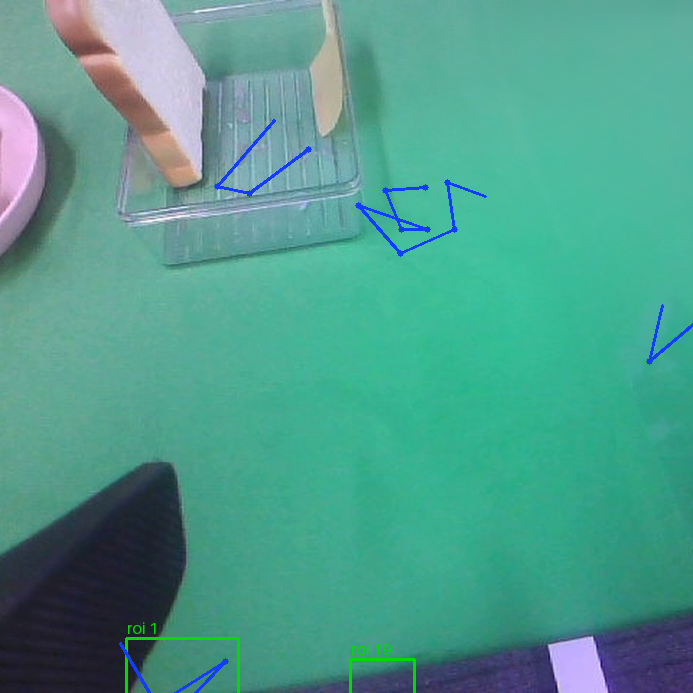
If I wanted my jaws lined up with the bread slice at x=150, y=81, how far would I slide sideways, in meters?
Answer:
0.160 metres to the left
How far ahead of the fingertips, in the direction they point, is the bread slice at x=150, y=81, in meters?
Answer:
around 0.339 metres
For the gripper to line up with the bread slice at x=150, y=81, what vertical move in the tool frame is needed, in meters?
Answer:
0.052 metres up
